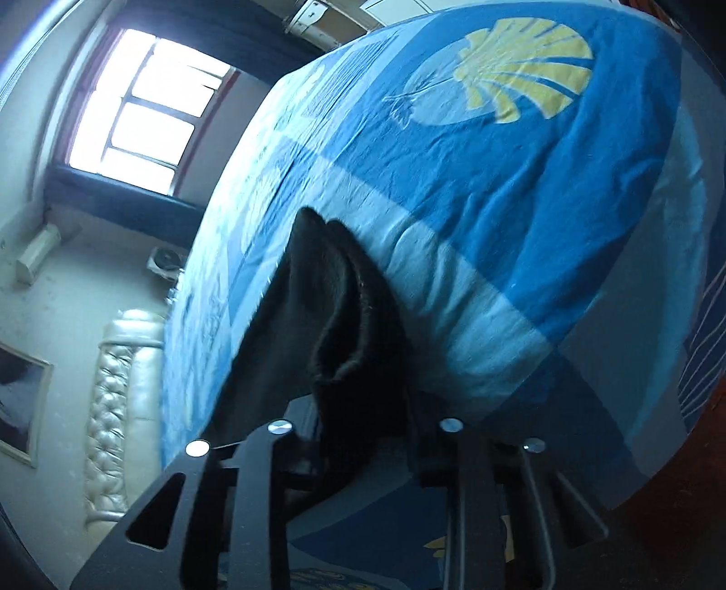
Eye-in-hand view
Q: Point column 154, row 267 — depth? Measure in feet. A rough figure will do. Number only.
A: 7
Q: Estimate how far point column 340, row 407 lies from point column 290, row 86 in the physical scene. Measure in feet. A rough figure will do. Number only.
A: 3
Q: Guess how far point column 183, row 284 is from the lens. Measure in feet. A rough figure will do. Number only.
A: 4
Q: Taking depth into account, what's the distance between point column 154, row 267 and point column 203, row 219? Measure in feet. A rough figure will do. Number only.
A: 5
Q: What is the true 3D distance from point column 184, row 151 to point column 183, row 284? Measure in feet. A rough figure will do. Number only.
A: 7
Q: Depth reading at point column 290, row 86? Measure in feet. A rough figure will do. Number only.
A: 2
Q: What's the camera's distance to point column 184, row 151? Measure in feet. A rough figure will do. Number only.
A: 7
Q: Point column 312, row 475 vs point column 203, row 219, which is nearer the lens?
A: point column 312, row 475
